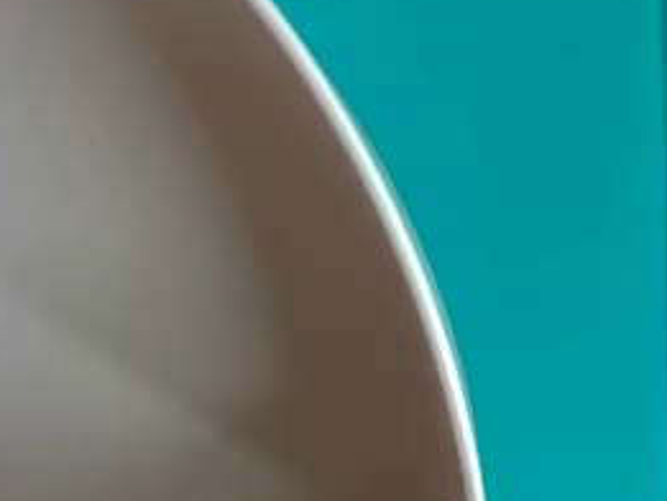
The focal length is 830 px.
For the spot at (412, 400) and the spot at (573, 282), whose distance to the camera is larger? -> The spot at (573, 282).
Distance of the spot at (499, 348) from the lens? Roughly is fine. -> Approximately 14 inches.
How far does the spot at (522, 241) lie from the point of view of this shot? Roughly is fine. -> Approximately 14 inches.
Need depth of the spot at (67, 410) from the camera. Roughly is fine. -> Approximately 5 inches.
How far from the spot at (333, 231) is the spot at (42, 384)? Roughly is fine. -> Approximately 2 inches.
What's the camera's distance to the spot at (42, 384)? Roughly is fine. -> Approximately 5 inches.
